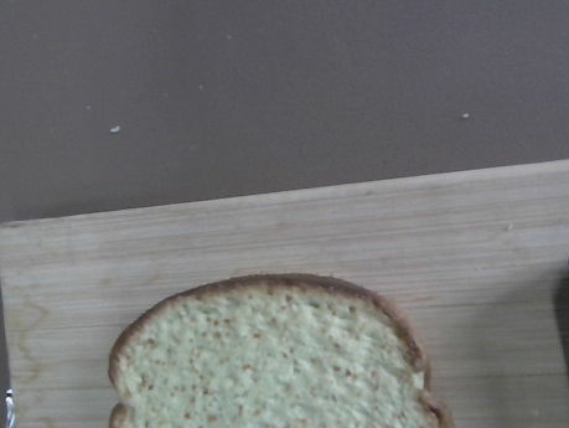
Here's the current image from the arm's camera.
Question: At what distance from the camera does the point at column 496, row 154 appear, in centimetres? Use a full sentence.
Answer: The point at column 496, row 154 lies at roughly 19.1 cm from the camera.

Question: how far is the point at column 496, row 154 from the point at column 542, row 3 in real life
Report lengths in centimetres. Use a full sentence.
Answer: Measured point to point, the point at column 542, row 3 and the point at column 496, row 154 are 5.2 cm apart.

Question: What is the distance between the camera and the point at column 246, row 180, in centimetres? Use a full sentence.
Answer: The estimated depth of the point at column 246, row 180 from the camera is 21.6 cm.

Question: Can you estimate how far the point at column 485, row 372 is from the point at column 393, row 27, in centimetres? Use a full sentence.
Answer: The real-world distance between the point at column 393, row 27 and the point at column 485, row 372 is approximately 12.1 cm.

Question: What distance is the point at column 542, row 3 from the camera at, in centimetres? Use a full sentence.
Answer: In this image, the depth of the point at column 542, row 3 is roughly 18.7 cm.

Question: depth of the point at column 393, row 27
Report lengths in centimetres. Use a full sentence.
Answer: The distance from the camera to the point at column 393, row 27 is 20.1 cm.

